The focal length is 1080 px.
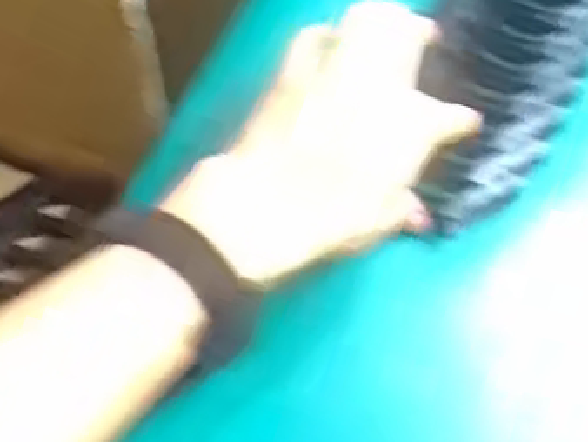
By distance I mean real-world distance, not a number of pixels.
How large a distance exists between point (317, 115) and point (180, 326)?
13.7cm

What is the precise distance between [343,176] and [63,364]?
15.4 cm

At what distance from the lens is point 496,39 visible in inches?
22.23

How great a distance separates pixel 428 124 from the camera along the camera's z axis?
486mm

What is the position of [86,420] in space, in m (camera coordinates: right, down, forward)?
(-0.068, 0.065, 0.359)

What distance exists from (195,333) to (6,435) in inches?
2.88

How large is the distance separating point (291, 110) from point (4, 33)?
0.573 metres

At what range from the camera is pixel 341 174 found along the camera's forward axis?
18.30 inches

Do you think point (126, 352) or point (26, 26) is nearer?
point (126, 352)

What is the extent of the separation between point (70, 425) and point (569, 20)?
36.2 centimetres

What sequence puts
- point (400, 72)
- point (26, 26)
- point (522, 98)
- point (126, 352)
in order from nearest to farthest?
point (126, 352)
point (400, 72)
point (522, 98)
point (26, 26)

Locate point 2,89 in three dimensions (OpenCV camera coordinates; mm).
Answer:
(-261, -118, 999)

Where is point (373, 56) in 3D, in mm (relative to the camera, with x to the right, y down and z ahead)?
(37, -76, 499)

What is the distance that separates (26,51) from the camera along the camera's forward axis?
0.993 m

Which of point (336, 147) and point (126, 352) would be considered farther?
point (336, 147)

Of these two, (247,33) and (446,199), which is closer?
(446,199)

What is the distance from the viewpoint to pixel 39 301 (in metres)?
0.378

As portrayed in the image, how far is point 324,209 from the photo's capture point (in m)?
0.450

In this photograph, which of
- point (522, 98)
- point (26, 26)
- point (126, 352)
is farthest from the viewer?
point (26, 26)

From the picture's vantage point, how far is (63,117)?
1.031 m

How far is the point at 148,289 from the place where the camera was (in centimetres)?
38.8

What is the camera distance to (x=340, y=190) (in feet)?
1.507

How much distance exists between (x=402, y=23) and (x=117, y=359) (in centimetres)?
22.5
